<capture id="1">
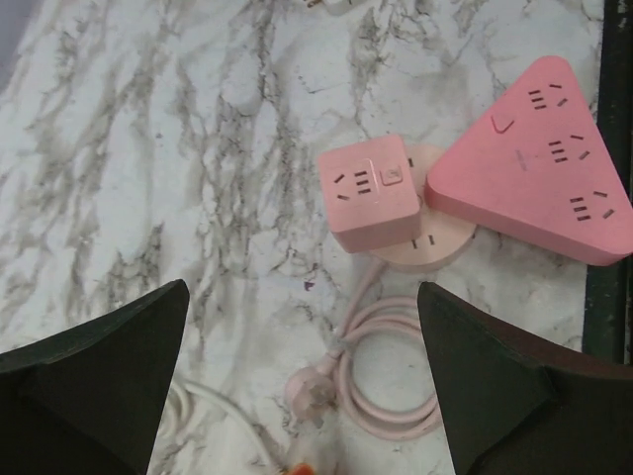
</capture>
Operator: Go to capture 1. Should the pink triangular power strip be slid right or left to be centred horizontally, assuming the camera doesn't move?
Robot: left
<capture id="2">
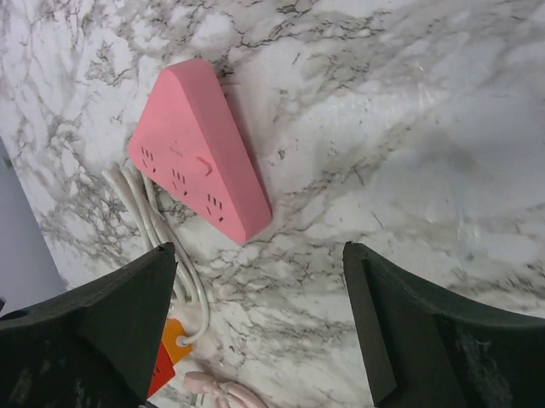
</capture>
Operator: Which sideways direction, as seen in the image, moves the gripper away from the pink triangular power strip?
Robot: right
